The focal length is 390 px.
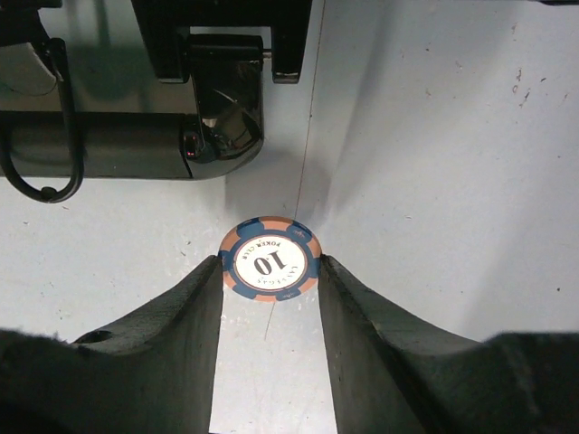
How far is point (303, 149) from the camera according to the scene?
5.65 inches

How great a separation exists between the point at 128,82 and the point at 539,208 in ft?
0.532

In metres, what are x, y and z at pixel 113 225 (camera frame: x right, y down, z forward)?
(-0.074, 0.004, 0.160)

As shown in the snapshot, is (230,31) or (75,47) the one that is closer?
(230,31)

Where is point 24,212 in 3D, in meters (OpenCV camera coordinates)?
(-0.110, -0.002, 0.156)

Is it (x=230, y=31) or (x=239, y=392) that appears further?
(x=239, y=392)

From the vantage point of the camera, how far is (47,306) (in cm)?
18.5

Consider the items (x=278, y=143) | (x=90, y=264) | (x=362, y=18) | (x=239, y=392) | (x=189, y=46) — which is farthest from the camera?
(x=239, y=392)

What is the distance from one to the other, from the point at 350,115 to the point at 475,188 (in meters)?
0.058

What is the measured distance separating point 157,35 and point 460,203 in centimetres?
12.6

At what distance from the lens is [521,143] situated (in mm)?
143

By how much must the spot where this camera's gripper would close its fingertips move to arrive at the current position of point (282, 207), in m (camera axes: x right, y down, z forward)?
(0.005, -0.022, 0.007)

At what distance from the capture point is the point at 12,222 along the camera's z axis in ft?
0.521

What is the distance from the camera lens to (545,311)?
18.8 centimetres

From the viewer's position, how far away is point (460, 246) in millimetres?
168

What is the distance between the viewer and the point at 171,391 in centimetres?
7.0

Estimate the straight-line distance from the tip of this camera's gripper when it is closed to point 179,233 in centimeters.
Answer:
4.3

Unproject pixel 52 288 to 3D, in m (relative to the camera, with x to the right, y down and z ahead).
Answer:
(-0.113, 0.034, 0.179)

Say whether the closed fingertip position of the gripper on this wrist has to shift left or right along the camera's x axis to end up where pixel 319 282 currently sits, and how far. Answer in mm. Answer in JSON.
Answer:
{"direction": "right", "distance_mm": 18}

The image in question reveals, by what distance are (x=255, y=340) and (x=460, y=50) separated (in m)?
0.155

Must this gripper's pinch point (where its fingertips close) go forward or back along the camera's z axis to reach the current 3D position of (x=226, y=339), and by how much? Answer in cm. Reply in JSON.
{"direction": "forward", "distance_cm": 4.8}

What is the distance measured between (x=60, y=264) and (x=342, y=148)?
0.442 feet

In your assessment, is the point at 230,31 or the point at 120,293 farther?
the point at 120,293

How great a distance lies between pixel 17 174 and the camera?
0.389ft

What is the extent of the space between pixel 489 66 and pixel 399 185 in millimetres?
49

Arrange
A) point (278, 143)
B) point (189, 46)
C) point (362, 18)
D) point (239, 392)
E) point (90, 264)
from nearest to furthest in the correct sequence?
point (189, 46) < point (362, 18) < point (278, 143) < point (90, 264) < point (239, 392)

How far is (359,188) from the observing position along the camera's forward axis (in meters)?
0.152
